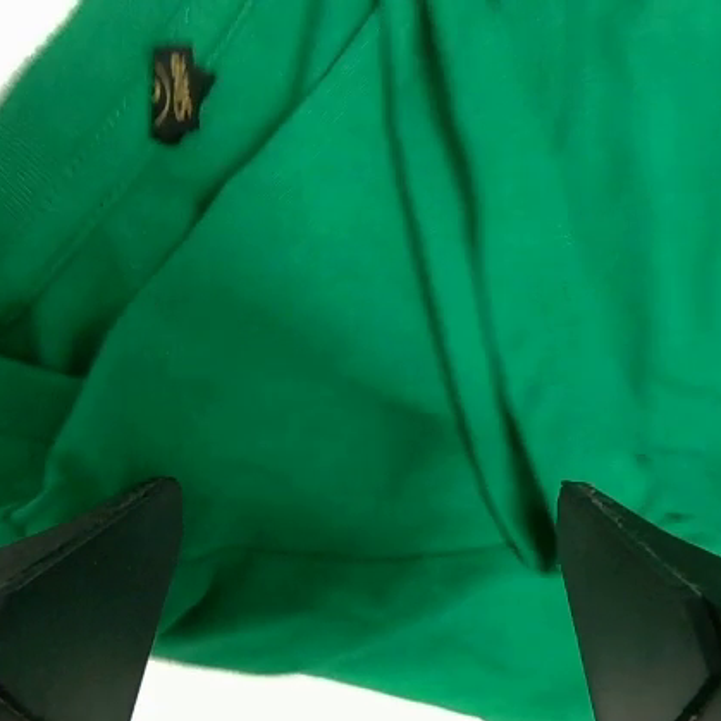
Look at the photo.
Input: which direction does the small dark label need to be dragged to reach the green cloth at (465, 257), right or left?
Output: Right.
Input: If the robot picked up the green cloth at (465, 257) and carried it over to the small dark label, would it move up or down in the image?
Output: Up.
